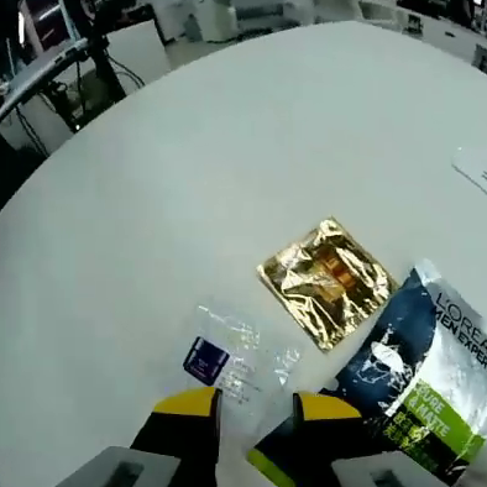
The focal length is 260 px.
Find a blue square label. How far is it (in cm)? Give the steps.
Pixel: (204, 359)
Edges: (188, 352), (221, 371)
Size in pixels = √((221 - 188)² + (371 - 352)²) = 38 px
True size ≈ 2.2 cm
Depth = focal length × true size / size in pixels = 260 × 2.2 / 38 = 15.1 cm
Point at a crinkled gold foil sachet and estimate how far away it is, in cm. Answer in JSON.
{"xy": [326, 281], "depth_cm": 15.2}
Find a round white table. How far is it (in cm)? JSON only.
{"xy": [148, 171], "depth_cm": 21.9}
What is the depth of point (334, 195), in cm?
17.9
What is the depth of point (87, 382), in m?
0.142
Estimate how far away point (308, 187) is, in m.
0.185
